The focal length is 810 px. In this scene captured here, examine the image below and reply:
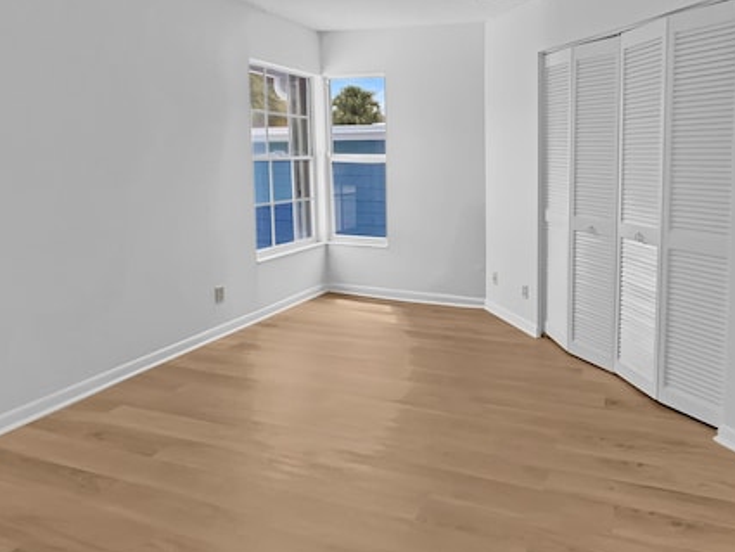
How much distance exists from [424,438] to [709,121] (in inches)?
75.9

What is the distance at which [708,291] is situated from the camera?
12.7 ft

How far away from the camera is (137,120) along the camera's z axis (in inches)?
185

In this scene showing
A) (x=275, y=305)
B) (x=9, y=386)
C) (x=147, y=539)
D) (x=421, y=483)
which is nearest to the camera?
(x=147, y=539)

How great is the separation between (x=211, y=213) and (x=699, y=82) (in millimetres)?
3081

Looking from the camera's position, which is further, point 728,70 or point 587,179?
point 587,179

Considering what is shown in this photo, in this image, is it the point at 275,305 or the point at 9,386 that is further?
the point at 275,305

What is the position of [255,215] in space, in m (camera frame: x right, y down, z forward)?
(-0.85, -0.46, 6.15)

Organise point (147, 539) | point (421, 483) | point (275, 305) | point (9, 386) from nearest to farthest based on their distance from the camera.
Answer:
point (147, 539)
point (421, 483)
point (9, 386)
point (275, 305)

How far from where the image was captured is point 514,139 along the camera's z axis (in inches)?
238

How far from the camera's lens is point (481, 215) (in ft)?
22.3

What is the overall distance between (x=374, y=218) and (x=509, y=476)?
5.17m

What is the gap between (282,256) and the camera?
21.8 ft

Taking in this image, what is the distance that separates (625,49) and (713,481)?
237 centimetres

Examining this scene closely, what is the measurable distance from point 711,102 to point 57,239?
126 inches

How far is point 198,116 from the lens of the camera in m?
5.31

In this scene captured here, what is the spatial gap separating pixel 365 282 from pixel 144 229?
2918 millimetres

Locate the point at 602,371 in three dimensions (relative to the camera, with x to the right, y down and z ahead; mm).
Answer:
(1381, 564, 4856)

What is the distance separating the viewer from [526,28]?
5760 mm

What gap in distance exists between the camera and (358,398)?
4340 mm

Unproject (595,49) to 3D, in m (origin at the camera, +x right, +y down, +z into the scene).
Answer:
(1.30, -1.29, 4.85)

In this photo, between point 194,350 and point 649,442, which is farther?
point 194,350

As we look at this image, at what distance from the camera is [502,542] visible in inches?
108
